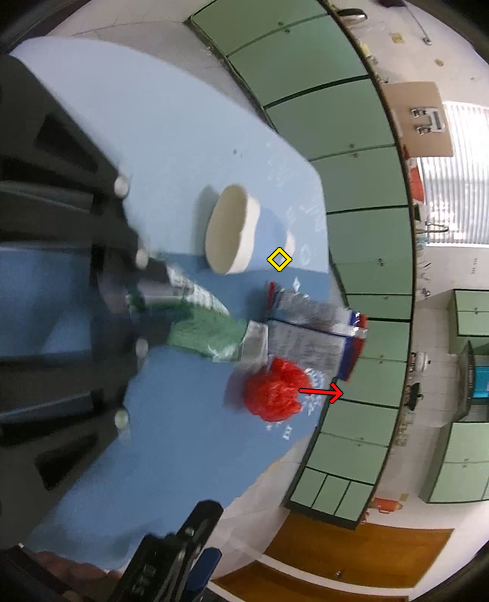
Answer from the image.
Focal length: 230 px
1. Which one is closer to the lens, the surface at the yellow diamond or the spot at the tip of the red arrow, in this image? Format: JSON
{"value": "surface at the yellow diamond"}
